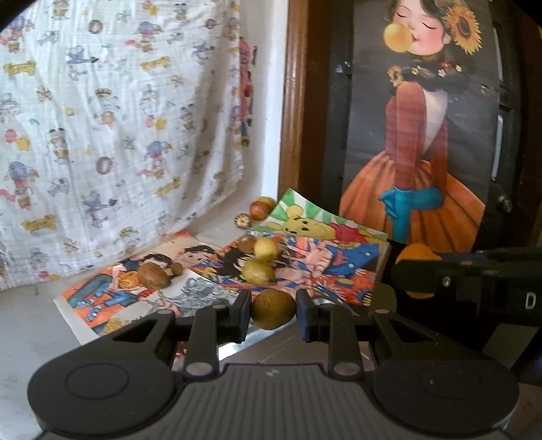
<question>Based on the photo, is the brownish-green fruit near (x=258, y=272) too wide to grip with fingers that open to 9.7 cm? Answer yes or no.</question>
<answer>no</answer>
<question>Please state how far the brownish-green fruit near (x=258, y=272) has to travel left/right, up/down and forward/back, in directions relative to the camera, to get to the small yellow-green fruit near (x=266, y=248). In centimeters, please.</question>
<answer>1.2 to the right, 4.1 up, 10.0 forward</answer>
